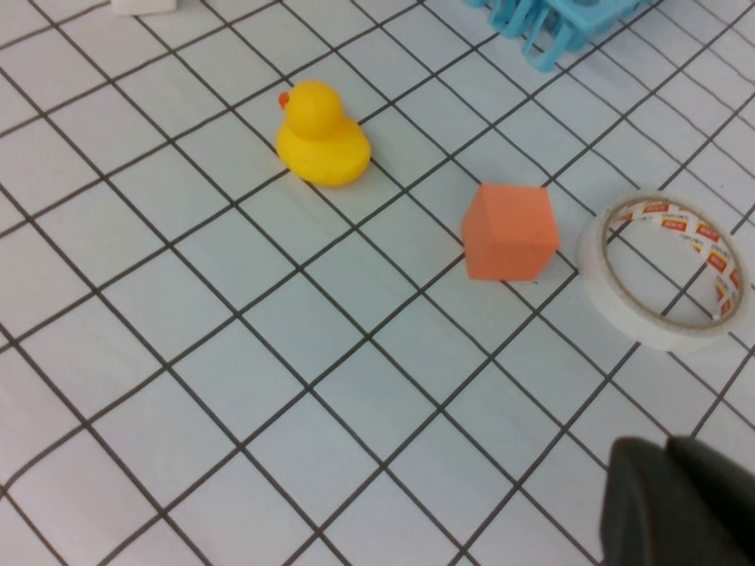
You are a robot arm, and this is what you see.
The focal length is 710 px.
If only a small patch of counter is free, is the yellow duck at pixel x=321, y=144 the better one to put there rather than the tape at pixel x=675, y=215?
Answer:
Yes
Excluding the object nearer the left edge of the view, which one remains, the yellow duck at pixel x=321, y=144 or the tape at pixel x=675, y=215?
Answer:
The tape
If the orange block at pixel x=510, y=230 were dragged vertically to the bottom of the photo, would the bottom-right quarter contain it?
Answer:
Yes
The left gripper takes the tape at pixel x=675, y=215 and the right gripper takes the yellow duck at pixel x=321, y=144, both held across their width. Which gripper is closed further, right arm or left arm?
Answer:
Right arm
For someone facing the camera, would it be right to tell them the yellow duck at pixel x=321, y=144 is on their right compared to the tape at pixel x=675, y=215?
Answer:
Yes
If a crop mistakenly cut the orange block at pixel x=510, y=230 out of the photo, which half was kept, right or left?
Answer:
Left
